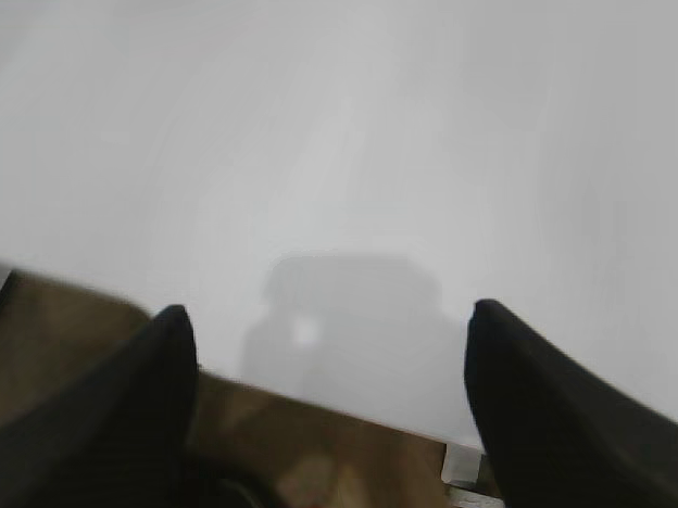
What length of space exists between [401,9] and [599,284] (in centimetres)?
20.3

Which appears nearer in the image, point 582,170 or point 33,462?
point 33,462

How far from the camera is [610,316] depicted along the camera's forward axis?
0.255 meters

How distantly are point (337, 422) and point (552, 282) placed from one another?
123 millimetres

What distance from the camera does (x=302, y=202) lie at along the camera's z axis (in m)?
0.284

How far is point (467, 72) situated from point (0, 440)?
0.980ft

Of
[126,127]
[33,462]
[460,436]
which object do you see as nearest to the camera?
[33,462]

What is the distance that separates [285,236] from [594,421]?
0.215m

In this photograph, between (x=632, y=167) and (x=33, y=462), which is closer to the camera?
(x=33, y=462)

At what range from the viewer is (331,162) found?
11.53 inches

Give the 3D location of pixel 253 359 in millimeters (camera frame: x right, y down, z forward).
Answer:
(-40, 50, 254)

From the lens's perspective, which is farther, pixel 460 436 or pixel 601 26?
pixel 601 26

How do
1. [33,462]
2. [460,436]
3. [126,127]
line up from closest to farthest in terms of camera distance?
[33,462] → [460,436] → [126,127]

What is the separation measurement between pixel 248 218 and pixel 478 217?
4.76 inches

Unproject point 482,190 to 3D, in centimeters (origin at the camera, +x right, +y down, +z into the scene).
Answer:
(7.6, -3.4, 28.2)

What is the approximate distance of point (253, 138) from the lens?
0.987 feet

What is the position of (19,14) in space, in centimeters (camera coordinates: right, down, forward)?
(-21.0, -15.7, 34.7)

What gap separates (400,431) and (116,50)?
0.279 meters

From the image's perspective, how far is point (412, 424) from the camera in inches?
9.49

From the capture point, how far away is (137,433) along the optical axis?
88mm

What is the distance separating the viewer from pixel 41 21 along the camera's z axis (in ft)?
1.125

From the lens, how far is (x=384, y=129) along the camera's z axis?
0.981 feet

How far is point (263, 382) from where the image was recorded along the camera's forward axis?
25.0cm
